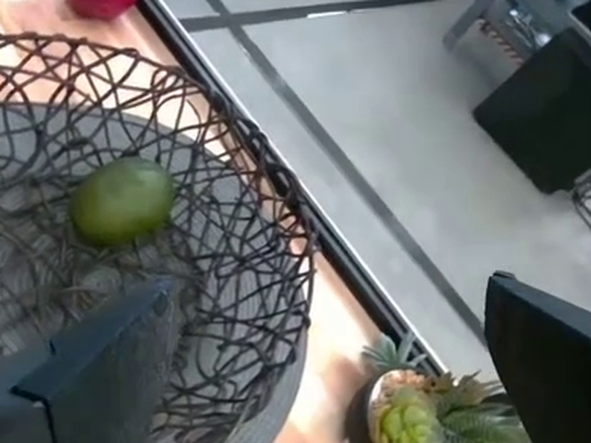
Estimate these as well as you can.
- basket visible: True.
